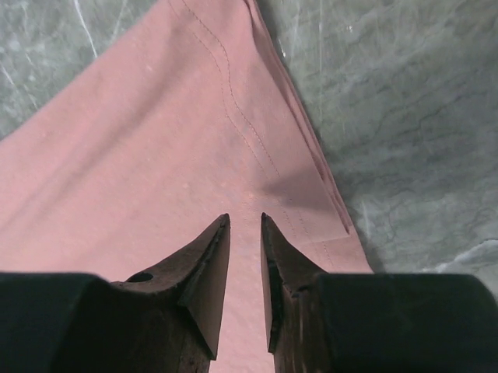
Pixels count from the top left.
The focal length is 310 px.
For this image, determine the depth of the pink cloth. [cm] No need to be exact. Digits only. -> 16
